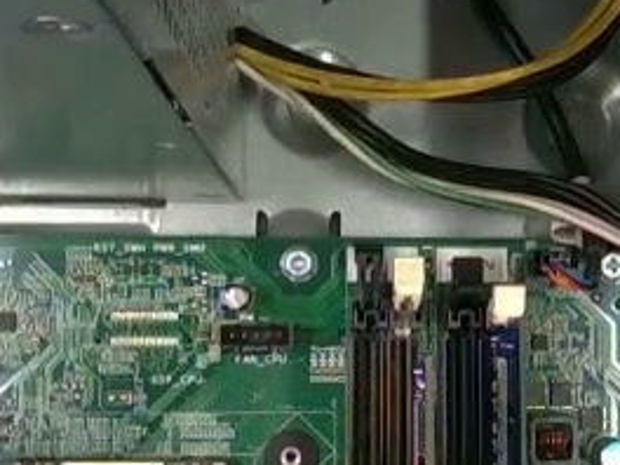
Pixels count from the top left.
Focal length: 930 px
Operator: How much distance separates the camera from the spot at column 311, row 374? Round it.
Robot: Roughly 8 inches.
Operator: As seen in the photo, which lies farther from the camera: the spot at column 19, row 109 or the spot at column 588, row 294?
Robot: The spot at column 588, row 294.
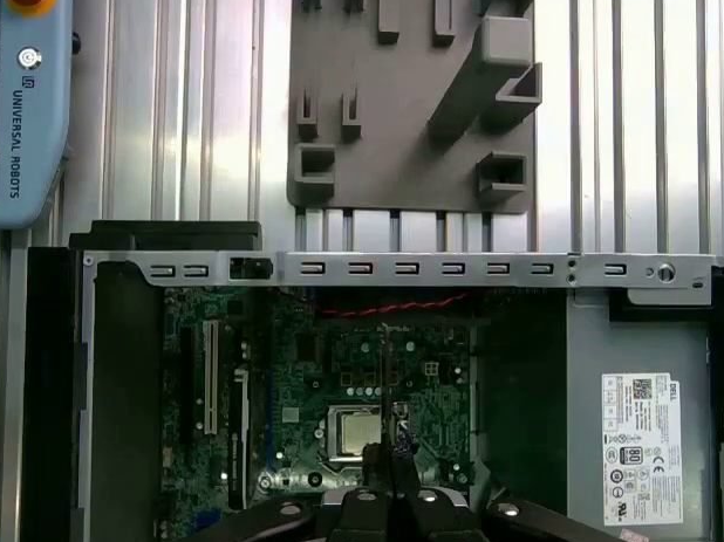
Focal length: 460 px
Operator: How much distance separates the camera from the teach pendant near column 20, row 100? Round it.
Robot: Roughly 12 inches.
Operator: As seen in the photo, which lies farther from the camera: the spot at column 94, row 460 or the spot at column 343, row 304?
Robot: The spot at column 343, row 304.
